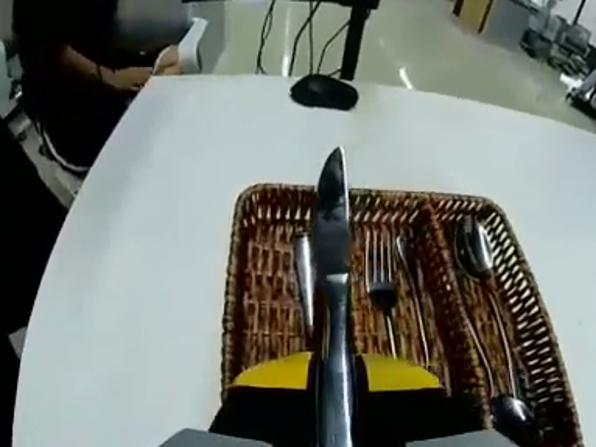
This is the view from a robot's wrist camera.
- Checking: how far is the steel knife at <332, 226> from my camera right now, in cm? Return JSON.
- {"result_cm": 14.2}
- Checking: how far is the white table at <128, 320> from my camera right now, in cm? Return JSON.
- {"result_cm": 24.5}
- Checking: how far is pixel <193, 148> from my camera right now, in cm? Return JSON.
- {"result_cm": 38.5}
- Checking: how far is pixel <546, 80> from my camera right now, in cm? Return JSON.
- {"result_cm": 310.5}
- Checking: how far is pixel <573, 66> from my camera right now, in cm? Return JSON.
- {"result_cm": 336.3}
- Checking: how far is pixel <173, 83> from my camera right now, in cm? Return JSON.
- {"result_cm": 49.1}
